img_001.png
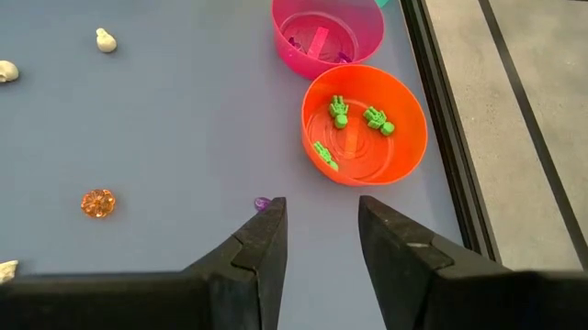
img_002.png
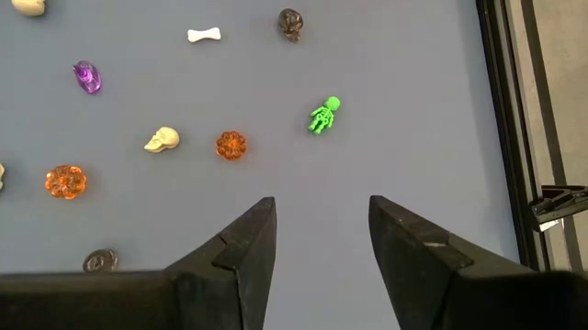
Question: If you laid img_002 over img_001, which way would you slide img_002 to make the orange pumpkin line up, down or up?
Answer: down

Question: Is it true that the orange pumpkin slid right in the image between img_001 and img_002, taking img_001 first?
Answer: yes

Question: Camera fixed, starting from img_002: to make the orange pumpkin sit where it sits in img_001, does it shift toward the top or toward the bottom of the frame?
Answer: toward the bottom

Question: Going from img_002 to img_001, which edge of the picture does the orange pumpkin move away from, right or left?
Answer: right

